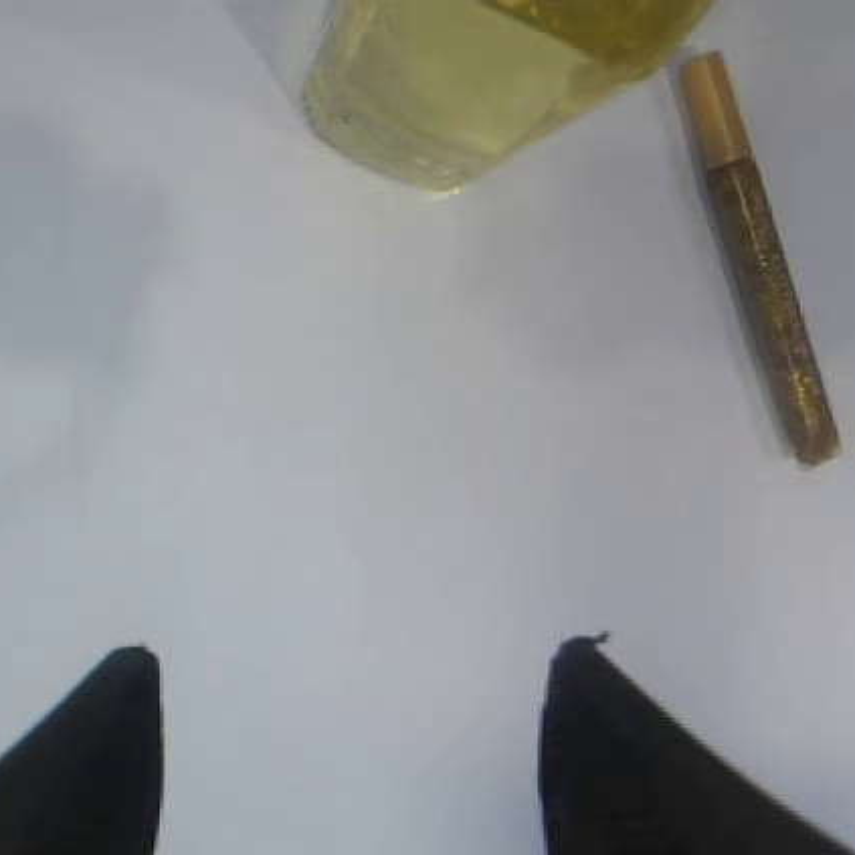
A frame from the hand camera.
- How long is it, the gold glue stick seen at (758, 251) in cm? Round it. Leave out the unit.
= 13
- For this image, determine the depth of the gold glue stick seen at (758, 251). I need it in cm. Round it. Leave out the unit.
= 30
- Distance of the bottle seen at (478, 69) from the lens in cm? Round it. Leave out the unit.
= 19
